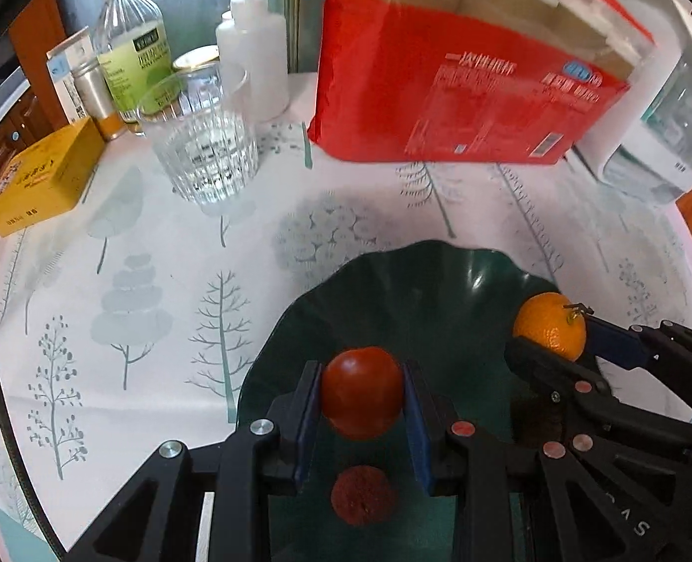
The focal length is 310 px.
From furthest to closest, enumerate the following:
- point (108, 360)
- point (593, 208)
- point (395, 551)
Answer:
point (593, 208)
point (108, 360)
point (395, 551)

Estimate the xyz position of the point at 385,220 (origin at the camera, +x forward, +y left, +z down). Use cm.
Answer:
(21.9, -2.9, -4.4)

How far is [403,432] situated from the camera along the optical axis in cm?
15.3

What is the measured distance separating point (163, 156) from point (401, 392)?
0.688 feet

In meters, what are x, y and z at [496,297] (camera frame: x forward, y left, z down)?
(0.180, -0.097, 0.010)

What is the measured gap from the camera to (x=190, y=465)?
6.0 cm

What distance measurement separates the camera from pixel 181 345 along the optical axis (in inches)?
6.66

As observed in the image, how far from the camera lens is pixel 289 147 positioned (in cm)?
24.7

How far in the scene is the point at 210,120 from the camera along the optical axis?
0.163 m

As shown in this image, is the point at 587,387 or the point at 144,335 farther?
the point at 144,335

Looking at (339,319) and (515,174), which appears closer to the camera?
(339,319)

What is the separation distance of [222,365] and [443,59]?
0.225 meters

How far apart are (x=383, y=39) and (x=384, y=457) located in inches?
8.98

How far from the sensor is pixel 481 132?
0.212m

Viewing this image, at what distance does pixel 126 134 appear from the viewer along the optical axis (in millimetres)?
256

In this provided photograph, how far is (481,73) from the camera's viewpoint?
0.151 m

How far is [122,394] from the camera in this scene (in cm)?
15.0

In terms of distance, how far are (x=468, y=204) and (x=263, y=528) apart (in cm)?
25.0

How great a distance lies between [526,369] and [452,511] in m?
0.099

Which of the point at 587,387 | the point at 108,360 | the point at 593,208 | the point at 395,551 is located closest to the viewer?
the point at 587,387

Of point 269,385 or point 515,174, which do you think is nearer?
point 269,385

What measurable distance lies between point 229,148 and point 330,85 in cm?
8.4

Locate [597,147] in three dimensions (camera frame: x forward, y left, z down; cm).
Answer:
(25.1, -30.2, -16.8)
